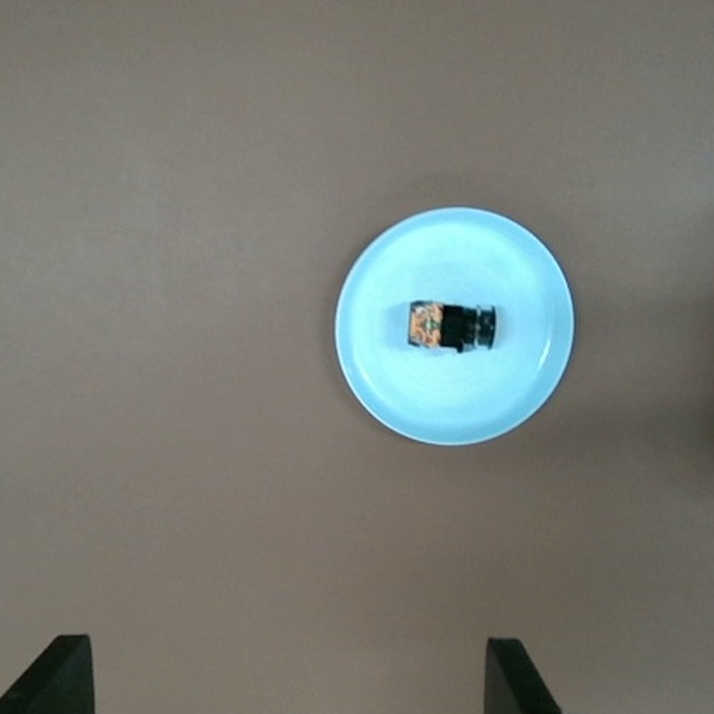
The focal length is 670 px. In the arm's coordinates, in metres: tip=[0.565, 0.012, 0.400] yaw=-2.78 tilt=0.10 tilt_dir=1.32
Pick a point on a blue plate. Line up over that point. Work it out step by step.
Blue plate: at (466, 257)
Going straight down, the gripper lands at: (347, 411)
Error right in the image ≈ 0.096 m
Error up in the image ≈ 0.124 m
Image right, in the arm's axes = (cos(yaw), sin(yaw)) = (cos(-2.78), sin(-2.78)) = (-0.935, -0.354)
Image up, in the arm's axes = (-sin(yaw), cos(yaw)) = (0.354, -0.935)
Move = error right × image right + error up × image up = 0.096 × (-0.935, -0.354) + 0.124 × (0.354, -0.935) = (-0.046, -0.150) m
Target = tip + move = (0.565, 0.012) + (-0.046, -0.150) = (0.519, -0.138) m
Length of the move = √((-0.046)² + (-0.150)²) = 0.157 m
Lined up before the move (within 0.02 m)? 0.157 ≥ 0.02, so no
